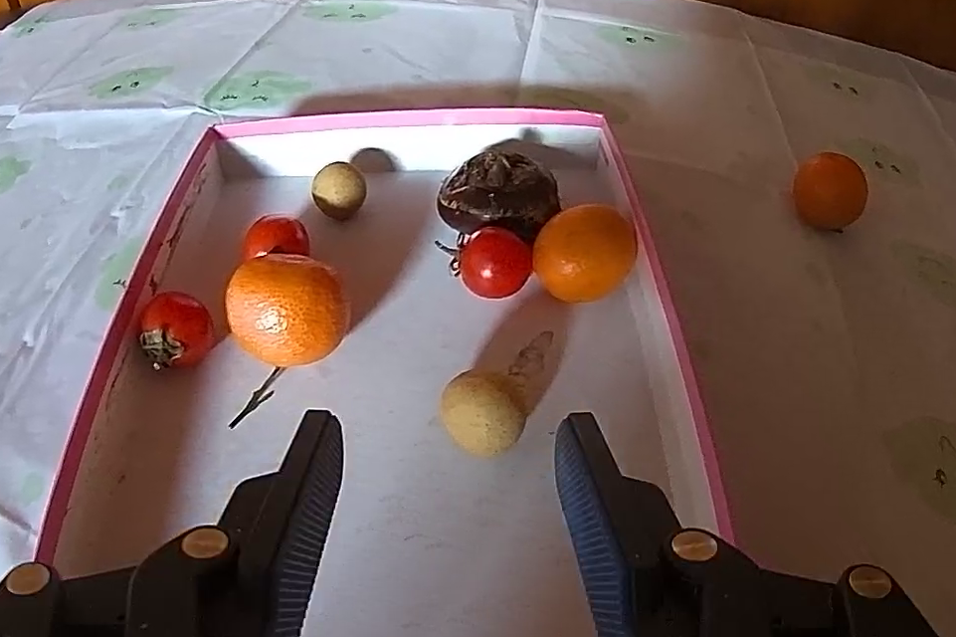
Going by the photo, to move the large orange at (287, 306) to where the dark wrinkled fruit at (502, 188) is, would you go right or left?
right
Judging by the image, which way, down or up, should the dark wrinkled fruit at (502, 188) go to reach the large orange at (287, 306)?
down
Does the large orange at (287, 306) stay within the width that fits between gripper fingers opened to 0.02 m? (yes/no)
no
